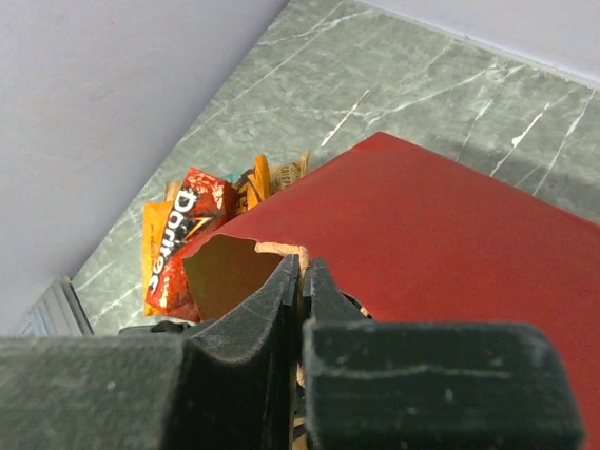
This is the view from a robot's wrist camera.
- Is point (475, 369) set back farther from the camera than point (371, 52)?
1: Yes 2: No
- 2
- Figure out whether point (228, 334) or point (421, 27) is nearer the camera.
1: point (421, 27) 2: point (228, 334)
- 2
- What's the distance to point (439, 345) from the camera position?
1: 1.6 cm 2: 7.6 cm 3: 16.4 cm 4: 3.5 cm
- 4
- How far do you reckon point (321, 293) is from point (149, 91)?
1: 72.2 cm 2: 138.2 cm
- 1
